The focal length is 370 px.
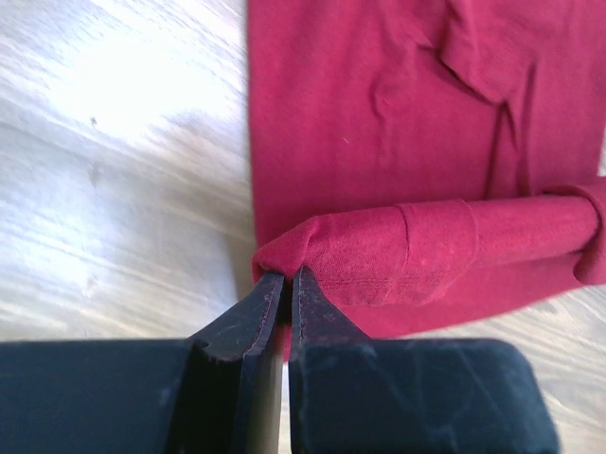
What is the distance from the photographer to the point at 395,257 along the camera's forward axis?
0.496ft

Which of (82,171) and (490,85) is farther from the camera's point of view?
(490,85)

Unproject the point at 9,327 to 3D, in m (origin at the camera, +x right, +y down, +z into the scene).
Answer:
(-0.151, 0.049, 0.187)

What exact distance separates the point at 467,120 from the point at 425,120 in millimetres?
32

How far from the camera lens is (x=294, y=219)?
0.712 feet

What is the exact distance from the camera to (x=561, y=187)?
23.3cm

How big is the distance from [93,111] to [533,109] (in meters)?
0.268

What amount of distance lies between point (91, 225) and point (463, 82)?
0.231 meters

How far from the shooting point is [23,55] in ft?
0.533

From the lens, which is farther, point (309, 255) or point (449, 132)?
point (449, 132)

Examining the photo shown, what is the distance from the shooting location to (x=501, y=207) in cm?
18.7

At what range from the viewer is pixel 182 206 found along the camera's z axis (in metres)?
0.200

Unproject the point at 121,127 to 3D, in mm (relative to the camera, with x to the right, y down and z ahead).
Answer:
(-91, -52, 182)

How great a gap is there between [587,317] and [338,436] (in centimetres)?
41.0

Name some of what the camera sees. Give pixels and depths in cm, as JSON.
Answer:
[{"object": "red shirt", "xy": [379, 123], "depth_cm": 22.2}]

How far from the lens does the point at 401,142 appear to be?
23.1 centimetres

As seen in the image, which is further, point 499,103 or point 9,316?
point 499,103

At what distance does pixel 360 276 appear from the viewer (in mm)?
150
